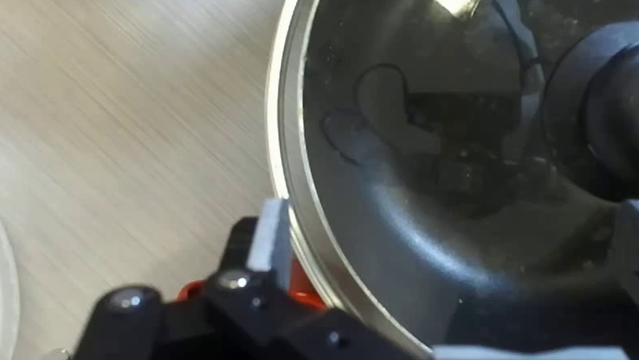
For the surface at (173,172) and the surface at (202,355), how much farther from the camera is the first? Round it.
about 24 cm
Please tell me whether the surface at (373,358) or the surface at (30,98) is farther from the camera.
the surface at (30,98)
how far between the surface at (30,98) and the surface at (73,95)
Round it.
about 3 cm
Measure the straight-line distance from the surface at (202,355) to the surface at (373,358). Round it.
about 4 cm
